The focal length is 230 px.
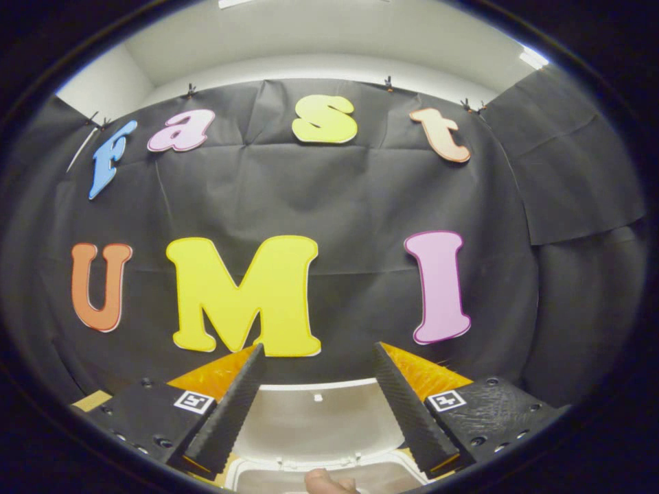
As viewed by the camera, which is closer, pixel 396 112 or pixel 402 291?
pixel 402 291

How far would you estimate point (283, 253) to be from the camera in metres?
0.465

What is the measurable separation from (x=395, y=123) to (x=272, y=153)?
0.411 meters

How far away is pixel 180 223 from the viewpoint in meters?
0.440

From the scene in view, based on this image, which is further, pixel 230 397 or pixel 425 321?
pixel 425 321

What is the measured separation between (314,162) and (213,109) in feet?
1.512

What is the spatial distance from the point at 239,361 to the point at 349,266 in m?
0.382

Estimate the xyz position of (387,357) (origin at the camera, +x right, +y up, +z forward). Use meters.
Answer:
(0.039, -0.082, 0.123)

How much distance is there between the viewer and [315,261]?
0.474 m

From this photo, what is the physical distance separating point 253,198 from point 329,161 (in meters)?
0.226

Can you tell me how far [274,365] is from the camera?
1.352ft

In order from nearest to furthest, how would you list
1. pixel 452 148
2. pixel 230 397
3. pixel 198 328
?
pixel 230 397, pixel 198 328, pixel 452 148

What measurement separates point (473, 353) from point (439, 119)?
890 mm

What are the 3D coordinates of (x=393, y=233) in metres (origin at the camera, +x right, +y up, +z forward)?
(0.155, 0.037, 0.512)

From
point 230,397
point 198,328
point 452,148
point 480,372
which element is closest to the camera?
point 230,397

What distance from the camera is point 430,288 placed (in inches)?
18.56

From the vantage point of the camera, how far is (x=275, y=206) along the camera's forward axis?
1.618ft

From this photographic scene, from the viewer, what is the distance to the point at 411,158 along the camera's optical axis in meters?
0.560

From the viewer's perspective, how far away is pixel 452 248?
1.628 feet

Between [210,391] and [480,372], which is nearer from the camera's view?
[210,391]

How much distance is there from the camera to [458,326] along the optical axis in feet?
1.467

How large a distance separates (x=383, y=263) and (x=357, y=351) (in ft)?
0.777

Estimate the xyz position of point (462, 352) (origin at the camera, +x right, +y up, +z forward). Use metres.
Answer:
(0.377, -0.327, 0.458)
